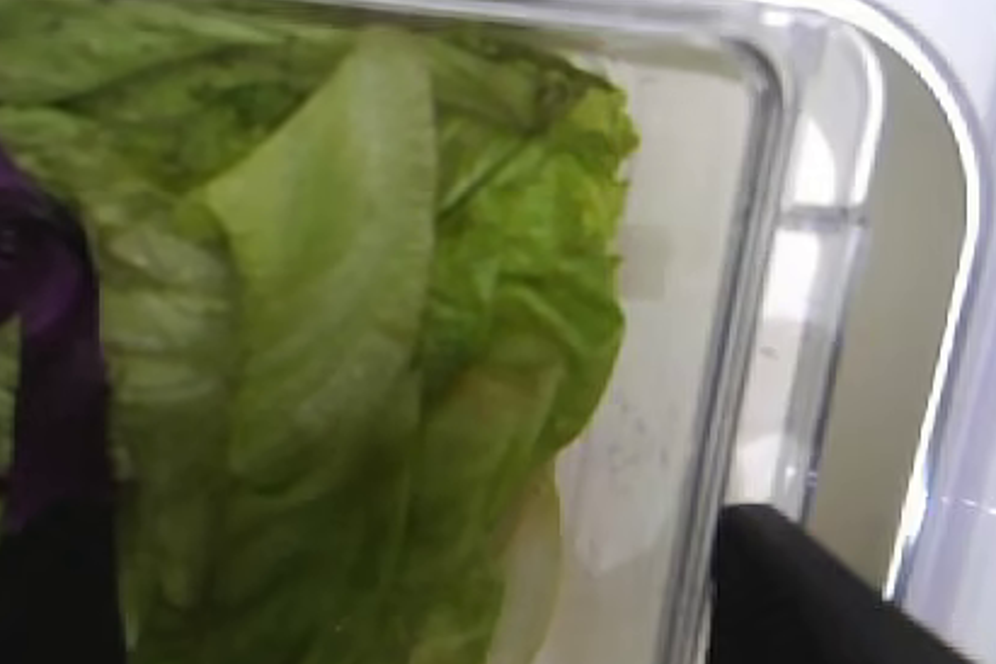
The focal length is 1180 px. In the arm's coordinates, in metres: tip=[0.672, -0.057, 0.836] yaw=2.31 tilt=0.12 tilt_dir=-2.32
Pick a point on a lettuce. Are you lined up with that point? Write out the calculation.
Lettuce: at (340, 451)
Going straight down, the gripper lands at: (415, 496)
Error right in the picture ≈ -0.009 m
Error up in the picture ≈ 0.007 m
Picture right, in the arm's axes = (cos(yaw), sin(yaw)) = (cos(2.31), sin(2.31)) = (-0.674, 0.739)
Picture up, in the arm's axes = (-sin(yaw), cos(yaw)) = (-0.739, -0.674)
Move = error right × picture right + error up × picture up = -0.009 × (-0.674, 0.739) + 0.007 × (-0.739, -0.674) = (0.001, -0.011) m
Goal = tip + move = (0.672, -0.057) + (0.001, -0.011) = (0.673, -0.068) m
Distance to move = √(0.001² + (-0.011)²) = 0.011 m
Lined up (within 0.02 m)? 0.011 < 0.02, so yes
